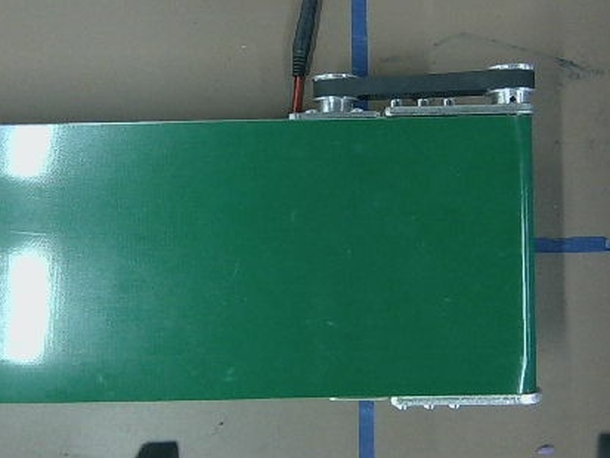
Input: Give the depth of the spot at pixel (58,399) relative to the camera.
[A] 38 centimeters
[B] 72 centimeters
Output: [A]
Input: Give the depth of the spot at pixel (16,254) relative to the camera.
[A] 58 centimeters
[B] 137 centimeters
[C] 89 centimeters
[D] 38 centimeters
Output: [D]
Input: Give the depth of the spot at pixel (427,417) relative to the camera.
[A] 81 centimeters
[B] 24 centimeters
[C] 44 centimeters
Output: [C]
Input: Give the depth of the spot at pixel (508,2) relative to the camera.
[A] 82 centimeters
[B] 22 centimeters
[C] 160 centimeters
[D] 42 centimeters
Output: [D]
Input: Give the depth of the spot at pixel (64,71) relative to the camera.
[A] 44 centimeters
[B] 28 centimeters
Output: [A]
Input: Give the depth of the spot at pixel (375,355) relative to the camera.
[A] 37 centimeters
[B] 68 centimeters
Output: [A]
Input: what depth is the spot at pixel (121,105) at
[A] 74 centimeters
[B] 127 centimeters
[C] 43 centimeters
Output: [C]
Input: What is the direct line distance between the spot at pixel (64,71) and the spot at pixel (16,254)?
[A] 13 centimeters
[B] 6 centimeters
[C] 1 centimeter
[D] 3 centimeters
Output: [A]
